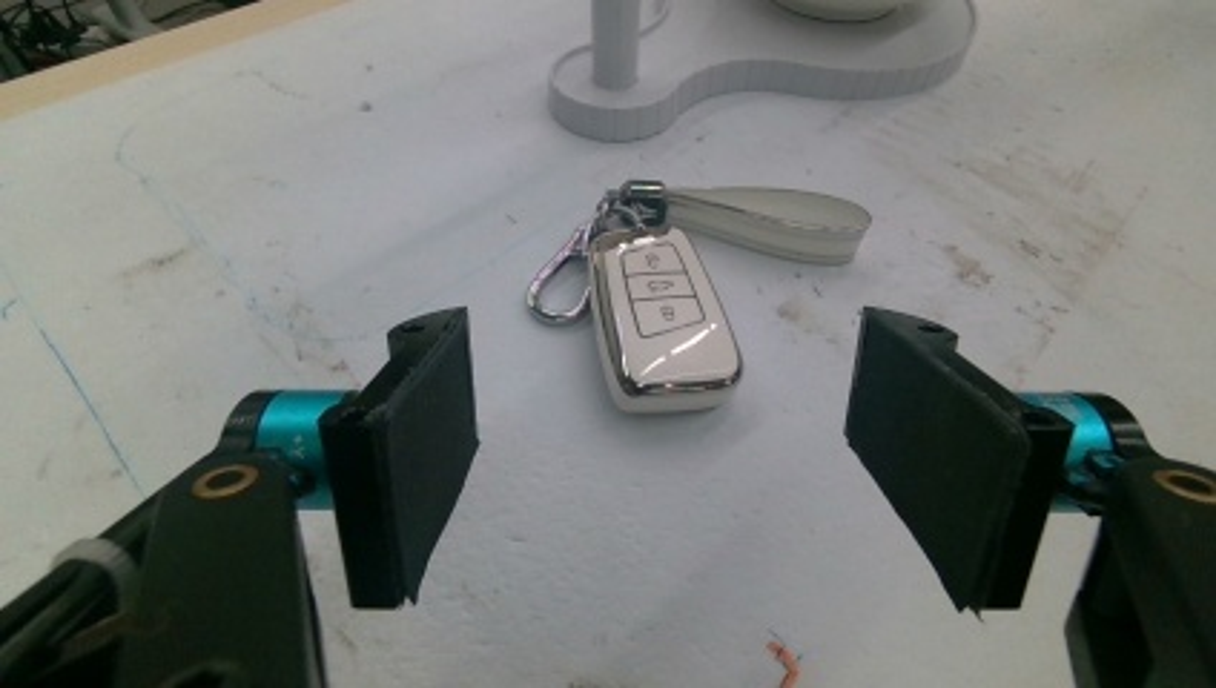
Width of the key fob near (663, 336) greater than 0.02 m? yes
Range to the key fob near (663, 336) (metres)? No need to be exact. around 0.18 m
